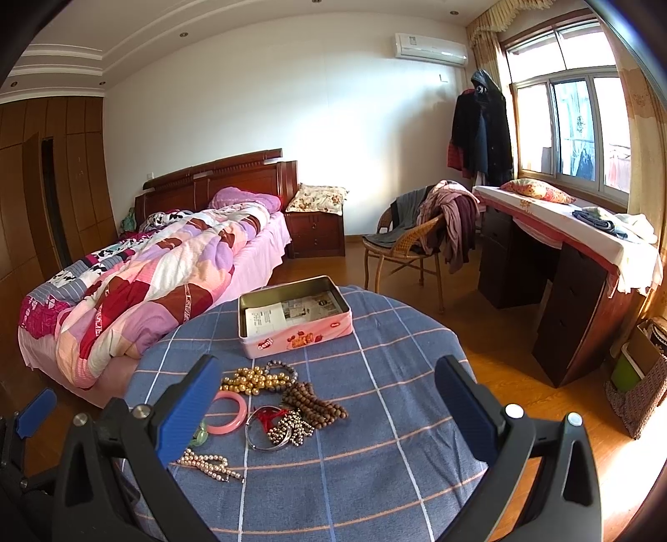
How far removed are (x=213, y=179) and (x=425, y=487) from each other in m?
2.78

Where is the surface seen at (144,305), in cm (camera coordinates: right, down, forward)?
(-57.5, 6.8, 66.5)

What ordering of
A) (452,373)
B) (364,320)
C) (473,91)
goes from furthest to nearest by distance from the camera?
(473,91) → (364,320) → (452,373)

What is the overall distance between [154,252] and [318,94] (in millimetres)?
2137

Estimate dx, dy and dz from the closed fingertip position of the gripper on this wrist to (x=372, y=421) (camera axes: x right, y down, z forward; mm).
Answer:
(58, 137, 158)

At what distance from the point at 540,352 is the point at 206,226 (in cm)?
230.2

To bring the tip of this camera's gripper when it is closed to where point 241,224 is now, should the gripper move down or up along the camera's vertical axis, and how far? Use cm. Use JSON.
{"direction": "up", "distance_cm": 41.6}

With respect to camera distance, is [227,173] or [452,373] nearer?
[452,373]

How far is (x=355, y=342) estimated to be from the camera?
0.43m

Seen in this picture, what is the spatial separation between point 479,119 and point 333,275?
6.144ft

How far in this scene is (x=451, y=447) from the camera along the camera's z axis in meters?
0.22

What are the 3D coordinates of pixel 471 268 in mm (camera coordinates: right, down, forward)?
(1271, -137, 1972)

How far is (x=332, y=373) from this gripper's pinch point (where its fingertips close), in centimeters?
26.7

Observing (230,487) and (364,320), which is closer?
(230,487)

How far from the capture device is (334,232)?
7.577 ft

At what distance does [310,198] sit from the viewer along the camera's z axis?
2.24m

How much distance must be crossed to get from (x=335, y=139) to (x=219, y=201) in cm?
128.3

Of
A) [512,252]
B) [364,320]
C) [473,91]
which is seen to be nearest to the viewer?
[364,320]

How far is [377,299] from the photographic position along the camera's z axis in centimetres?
53.7

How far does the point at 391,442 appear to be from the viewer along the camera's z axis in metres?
0.25

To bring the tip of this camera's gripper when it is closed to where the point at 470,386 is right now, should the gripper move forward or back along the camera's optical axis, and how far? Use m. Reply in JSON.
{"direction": "back", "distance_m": 0.051}

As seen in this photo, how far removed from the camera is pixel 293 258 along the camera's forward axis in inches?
96.62

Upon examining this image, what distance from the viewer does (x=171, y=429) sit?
0.06 m

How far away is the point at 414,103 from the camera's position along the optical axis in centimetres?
203.1

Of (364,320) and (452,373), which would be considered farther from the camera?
(364,320)

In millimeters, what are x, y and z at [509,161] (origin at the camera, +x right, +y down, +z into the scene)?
(1546, -1036, 1546)

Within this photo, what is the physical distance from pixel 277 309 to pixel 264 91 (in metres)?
2.58
